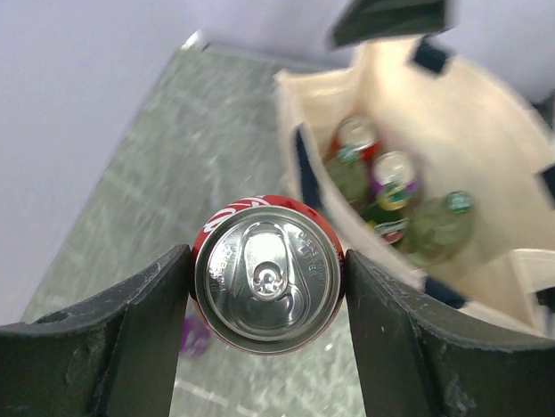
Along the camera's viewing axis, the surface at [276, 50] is 30 in out.
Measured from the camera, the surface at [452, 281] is 20 in away.
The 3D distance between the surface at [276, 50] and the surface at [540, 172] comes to 23 in.
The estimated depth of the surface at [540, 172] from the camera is 13 in.
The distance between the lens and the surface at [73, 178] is 23 in.
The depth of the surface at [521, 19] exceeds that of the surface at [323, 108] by 5 in.
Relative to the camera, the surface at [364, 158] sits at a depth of 19 in.
